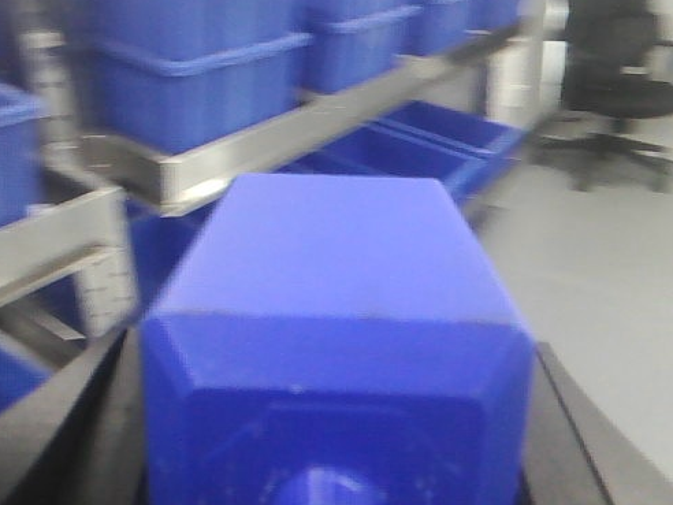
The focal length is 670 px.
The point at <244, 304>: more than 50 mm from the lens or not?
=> yep
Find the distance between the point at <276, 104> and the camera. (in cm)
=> about 115.0 cm
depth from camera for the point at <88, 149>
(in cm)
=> about 101.5 cm
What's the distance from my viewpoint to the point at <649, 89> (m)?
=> about 3.526 m
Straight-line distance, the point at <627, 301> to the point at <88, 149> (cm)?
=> about 210.7 cm
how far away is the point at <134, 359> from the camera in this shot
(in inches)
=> about 4.3 in
